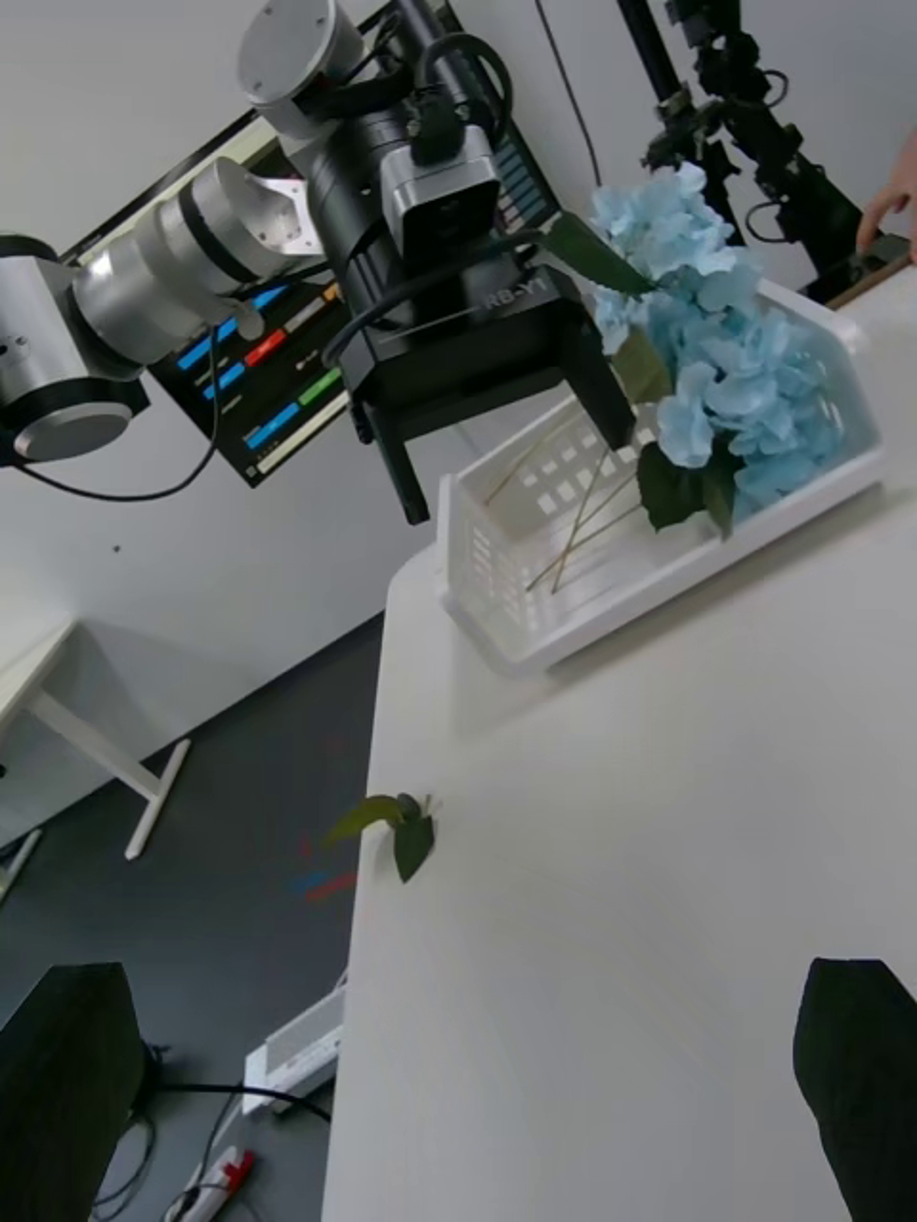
If this photo were printed on thin paper and viewed from the printed side, on which side would the blue flower at pixel [686, 430] be: left or right? -> right
If a tracker's offset is estimated x minus true x (rightward positive), and it put the estimate on the blue flower at pixel [686, 430] when the truth was the drooping leaf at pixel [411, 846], is the offset positive or negative? -> positive
